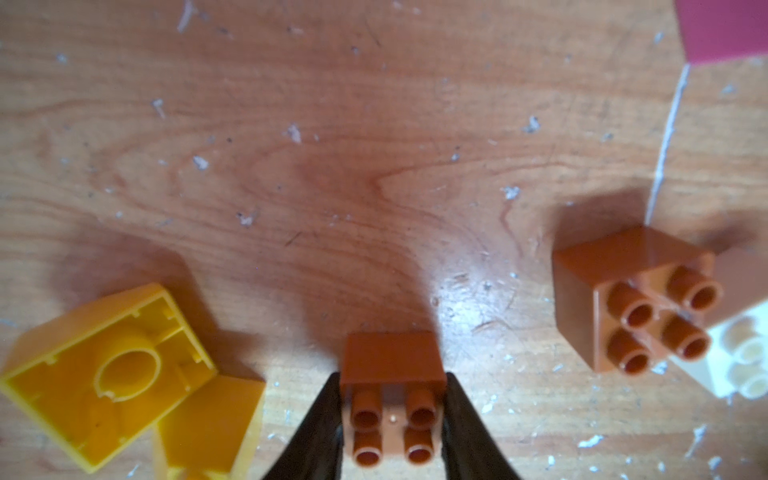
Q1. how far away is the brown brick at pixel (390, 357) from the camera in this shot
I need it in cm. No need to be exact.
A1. It's roughly 9 cm from the lens.

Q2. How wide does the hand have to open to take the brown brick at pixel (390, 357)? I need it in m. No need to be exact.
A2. That'd be about 0.03 m.

